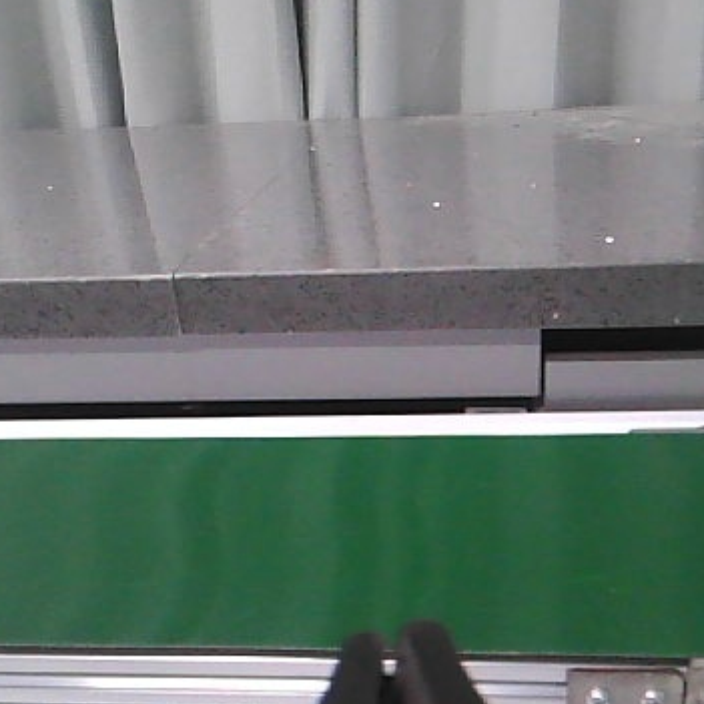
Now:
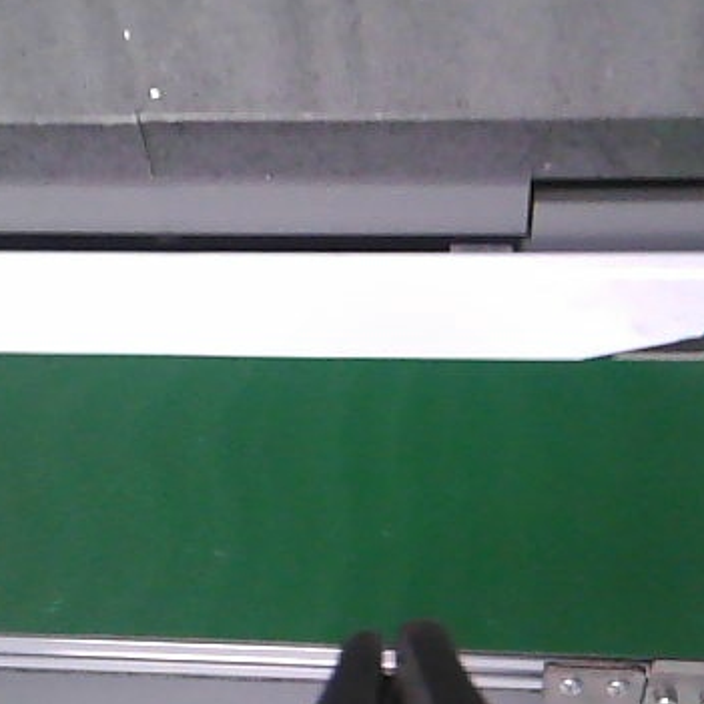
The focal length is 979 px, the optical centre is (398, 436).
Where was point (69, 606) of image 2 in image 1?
[43, 629]
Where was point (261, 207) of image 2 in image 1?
[283, 366]
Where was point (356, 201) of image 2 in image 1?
[373, 358]
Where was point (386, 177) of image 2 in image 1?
[402, 329]
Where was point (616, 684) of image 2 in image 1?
[651, 695]
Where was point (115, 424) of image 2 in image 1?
[117, 489]
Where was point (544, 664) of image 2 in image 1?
[566, 673]
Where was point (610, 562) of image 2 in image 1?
[636, 583]
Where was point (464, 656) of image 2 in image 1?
[473, 667]
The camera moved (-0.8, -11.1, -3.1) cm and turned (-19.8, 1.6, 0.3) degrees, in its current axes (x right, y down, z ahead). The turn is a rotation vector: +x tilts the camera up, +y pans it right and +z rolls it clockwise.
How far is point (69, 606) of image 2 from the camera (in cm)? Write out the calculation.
In image 1: (43, 629)
Lens distortion: small
Corrected for the turn = (43, 629) rotated by (19.8, -1.6, -0.3) degrees = (15, 289)
Shift in y = 289 − 606 = -317 px
Pixels from centre = 289 − 436 = -147 px
Depth = (focal length × move down − pixels from centre × move ahead) / shift = (979 × (-11.1) − (-147) × (-3.1)) / (-317) = (-10866.9 − 455.7) / (-317) = -11322.6 / (-317) = 35.7 cm
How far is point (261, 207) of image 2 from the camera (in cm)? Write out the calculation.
In image 1: (283, 366)
Lens distortion: small
Corrected for the turn = (283, 366) rotated by (19.8, -1.6, -0.3) degrees = (242, 2)
Shift in y = 2 − 207 = -205 px
Pixels from centre = 2 − 436 = -434 px
Depth = (focal length × move down − pixels from centre × move ahead) / shift = (979 × (-11.1) − (-434) × (-3.1)) / (-205) = (-10866.9 − 1345.4) / (-205) = -12212.3 / (-205) = 59.6 cm
